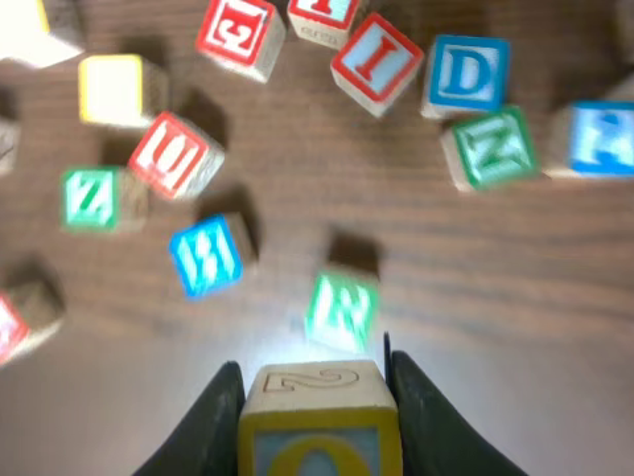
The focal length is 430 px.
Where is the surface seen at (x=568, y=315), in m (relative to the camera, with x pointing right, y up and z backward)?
(0.128, -0.039, -0.220)

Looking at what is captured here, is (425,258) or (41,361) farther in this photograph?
(41,361)

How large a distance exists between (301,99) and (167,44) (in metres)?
0.082

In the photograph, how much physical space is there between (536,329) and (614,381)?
0.151 feet

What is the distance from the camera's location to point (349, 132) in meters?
0.224

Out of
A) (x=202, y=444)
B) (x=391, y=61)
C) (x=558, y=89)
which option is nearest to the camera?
(x=202, y=444)

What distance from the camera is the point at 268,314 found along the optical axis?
0.239 m

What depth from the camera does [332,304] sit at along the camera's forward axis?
0.667ft

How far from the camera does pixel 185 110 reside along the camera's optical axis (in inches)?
9.20

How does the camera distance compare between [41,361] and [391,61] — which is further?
[41,361]

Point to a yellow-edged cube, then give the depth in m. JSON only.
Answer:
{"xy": [316, 426], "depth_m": 0.076}

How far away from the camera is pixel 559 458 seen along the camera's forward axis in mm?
227

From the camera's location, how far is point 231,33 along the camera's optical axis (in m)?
0.197

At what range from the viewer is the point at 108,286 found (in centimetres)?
24.9

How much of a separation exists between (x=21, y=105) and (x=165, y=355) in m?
0.170

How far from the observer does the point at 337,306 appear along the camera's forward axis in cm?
20.3

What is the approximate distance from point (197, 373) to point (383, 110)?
0.179m

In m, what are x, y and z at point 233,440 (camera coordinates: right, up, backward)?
(-0.015, -0.036, -0.076)
